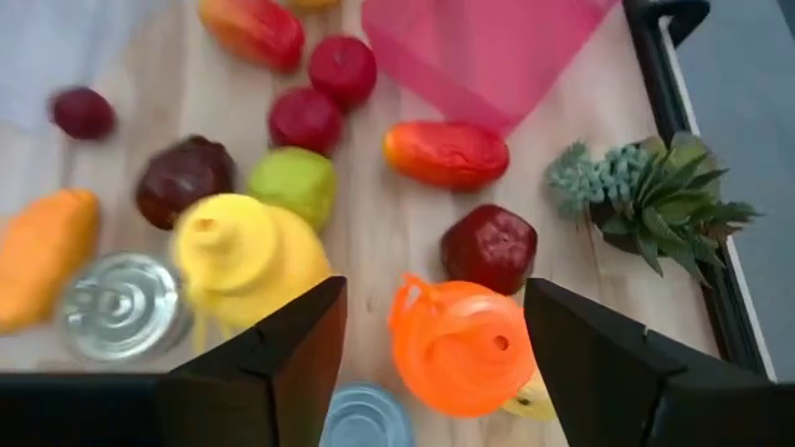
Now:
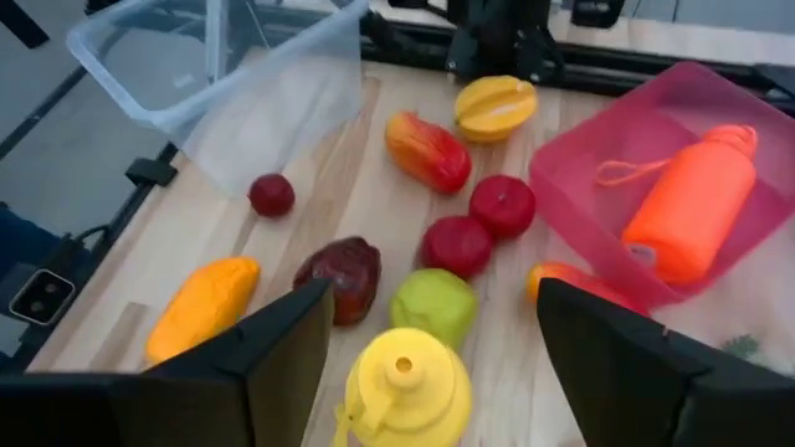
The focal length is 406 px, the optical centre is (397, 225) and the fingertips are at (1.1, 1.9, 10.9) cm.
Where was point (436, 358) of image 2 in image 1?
[248, 215]
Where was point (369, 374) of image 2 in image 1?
[183, 247]
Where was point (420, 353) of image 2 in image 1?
[232, 213]
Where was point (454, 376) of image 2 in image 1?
[273, 229]
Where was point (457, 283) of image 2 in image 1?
[309, 156]
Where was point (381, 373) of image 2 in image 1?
[193, 240]
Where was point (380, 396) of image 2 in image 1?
[197, 262]
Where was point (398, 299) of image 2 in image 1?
[250, 187]
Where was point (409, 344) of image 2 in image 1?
[221, 207]
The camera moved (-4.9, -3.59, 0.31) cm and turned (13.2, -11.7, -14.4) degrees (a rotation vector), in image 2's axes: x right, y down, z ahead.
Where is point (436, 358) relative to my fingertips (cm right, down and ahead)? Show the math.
Same point in image 1: (248, 215)
Lens distortion: small
Without the rotation = (248, 215) rotated by (-13.2, 11.7, 14.4) degrees = (330, 282)
Shift in x = 330 - 436 = -106 px
Pixels from centre = 330 - 397 = -67 px
Depth = (focal length * move right - pixels from centre * move ahead) / shift = (406 * (-4.9) - (-67) * 0.31) / (-106) = (-1989.4 - (-20.77)) / (-106) = -1968.63 / (-106) = 18.6 cm
Right of the camera = (x - centre x) * depth / focal length = (436 - 397) * 18.6 / 406 = 1.8 cm
Down from the camera = (y - centre y) * depth / focal length = (358 - 225) * 18.6 / 406 = 6.1 cm
Offset = (right, down, depth) - fingertips = (1.8, 6.1, 18.6) - (1.1, 1.9, 10.9) = (0.7, 4.2, 7.7) cm
If I closed now, would that point be between the fingertips? no
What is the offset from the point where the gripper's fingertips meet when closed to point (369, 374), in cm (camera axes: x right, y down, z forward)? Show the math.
Same point in image 1: (183, 247)
Lens distortion: small
Without the rotation = (183, 247) rotated by (-13.2, 11.7, 14.4) degrees = (266, 295)
Shift in x = 266 - 369 = -103 px
Pixels from centre = 266 - 397 = -131 px
Depth = (focal length * move right - pixels from centre * move ahead) / shift = (406 * (-4.9) - (-131) * 0.31) / (-103) = (-1989.4 - (-40.61)) / (-103) = -1948.79 / (-103) = 18.9 cm
Right of the camera = (x - centre x) * depth / focal length = (369 - 397) * 18.9 / 406 = -1.3 cm
Down from the camera = (y - centre y) * depth / focal length = (374 - 225) * 18.9 / 406 = 6.9 cm
Offset = (right, down, depth) - fingertips = (-1.3, 6.9, 18.9) - (1.1, 1.9, 10.9) = (-2.4, 5.0, 8.0) cm
If I closed now, would that point be between the fingertips? no
